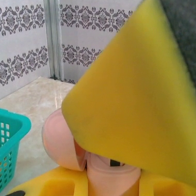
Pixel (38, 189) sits 0.065 m from the camera.
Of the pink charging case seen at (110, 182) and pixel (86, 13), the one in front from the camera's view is the pink charging case seen at (110, 182).
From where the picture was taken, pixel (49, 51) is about 0.743 m away.
